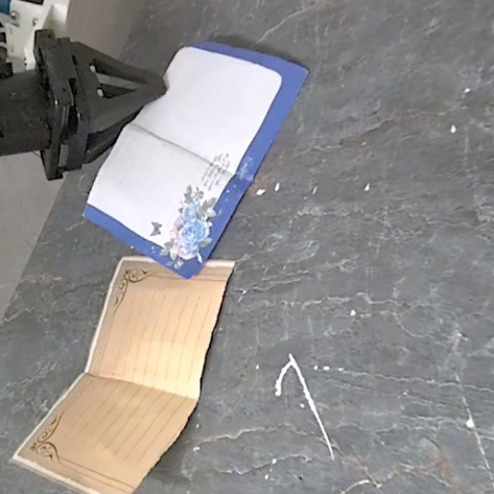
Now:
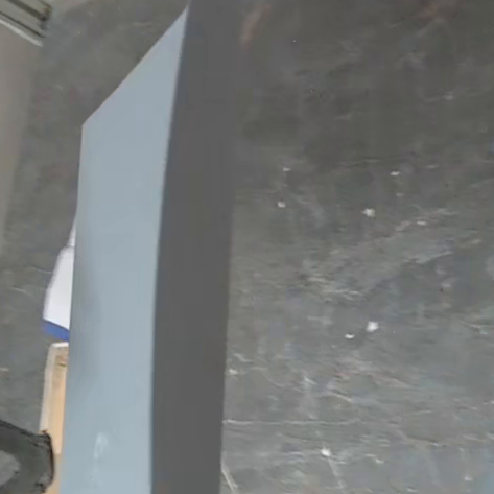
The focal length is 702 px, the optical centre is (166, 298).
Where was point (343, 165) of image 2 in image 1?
out of view
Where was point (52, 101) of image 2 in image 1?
[171, 2]
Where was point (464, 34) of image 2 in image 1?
out of view
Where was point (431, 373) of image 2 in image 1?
out of view
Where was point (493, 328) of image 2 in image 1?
out of view
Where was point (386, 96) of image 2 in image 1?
out of view
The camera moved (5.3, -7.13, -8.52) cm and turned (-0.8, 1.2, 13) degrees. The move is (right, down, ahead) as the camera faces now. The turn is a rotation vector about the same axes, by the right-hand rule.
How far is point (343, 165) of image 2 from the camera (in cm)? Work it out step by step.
Match in image 1: out of view, so can't triangulate
Depth ≈ 46.9 cm
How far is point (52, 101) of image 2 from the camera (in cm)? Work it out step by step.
Match in image 1: (171, 2)
Lens distortion: small, but non-square pixels can throw off triangulation
Depth ≈ 76.7 cm
